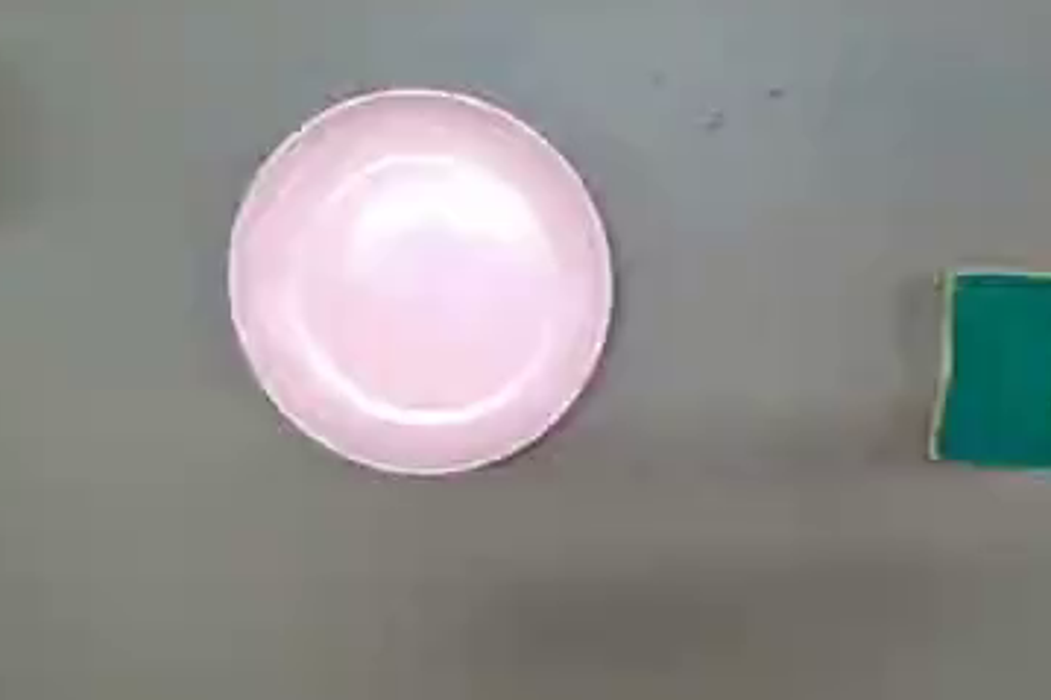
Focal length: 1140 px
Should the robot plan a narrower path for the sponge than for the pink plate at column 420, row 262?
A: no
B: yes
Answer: B: yes
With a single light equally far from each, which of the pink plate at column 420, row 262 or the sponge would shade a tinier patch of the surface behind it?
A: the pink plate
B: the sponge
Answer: B: the sponge
